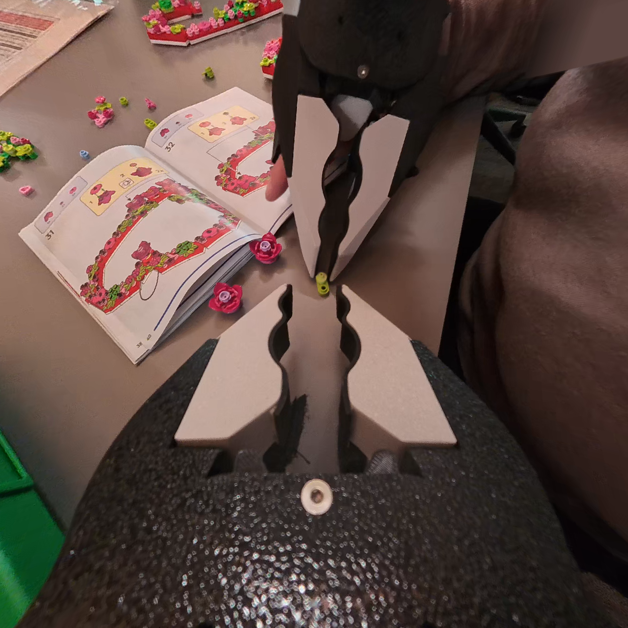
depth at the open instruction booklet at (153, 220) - 19 cm.
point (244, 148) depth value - 24 cm.
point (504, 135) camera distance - 115 cm.
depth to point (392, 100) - 15 cm.
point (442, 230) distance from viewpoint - 20 cm.
